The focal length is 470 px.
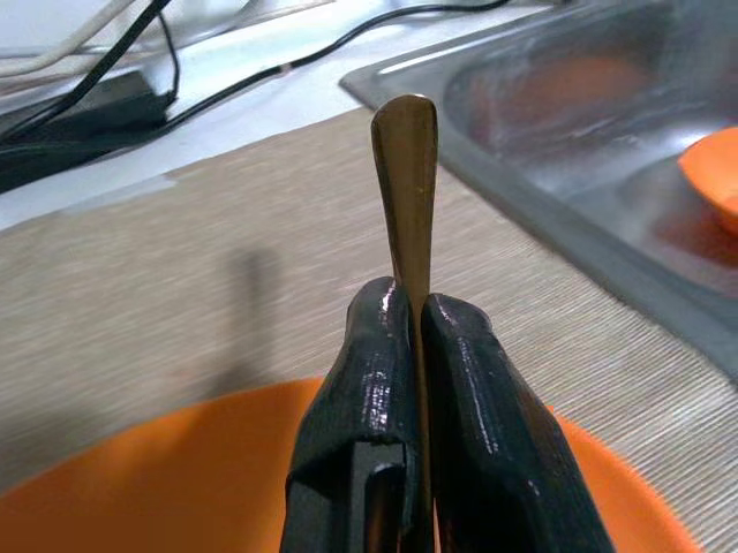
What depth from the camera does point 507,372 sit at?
70mm

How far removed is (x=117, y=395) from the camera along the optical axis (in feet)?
0.621

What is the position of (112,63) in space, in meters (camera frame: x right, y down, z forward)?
(-0.178, -0.145, 0.317)

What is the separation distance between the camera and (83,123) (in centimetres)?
32.6

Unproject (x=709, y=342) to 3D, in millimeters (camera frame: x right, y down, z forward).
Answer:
(124, 24, 171)

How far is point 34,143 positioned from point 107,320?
171 millimetres

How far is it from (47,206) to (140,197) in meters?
0.064

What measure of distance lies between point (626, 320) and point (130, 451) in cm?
18.9

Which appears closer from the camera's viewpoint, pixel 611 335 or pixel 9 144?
pixel 611 335

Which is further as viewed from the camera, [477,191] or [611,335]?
[477,191]

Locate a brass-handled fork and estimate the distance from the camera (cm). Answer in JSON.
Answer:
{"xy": [404, 173], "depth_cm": 10.7}

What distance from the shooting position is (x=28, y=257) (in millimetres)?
265

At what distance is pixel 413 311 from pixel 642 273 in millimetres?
150

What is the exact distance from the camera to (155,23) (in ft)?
1.106

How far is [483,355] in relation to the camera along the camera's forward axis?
7.2 centimetres

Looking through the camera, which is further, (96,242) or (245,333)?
(96,242)

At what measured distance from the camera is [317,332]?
20.2 centimetres

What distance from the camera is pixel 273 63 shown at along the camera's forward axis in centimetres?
40.1
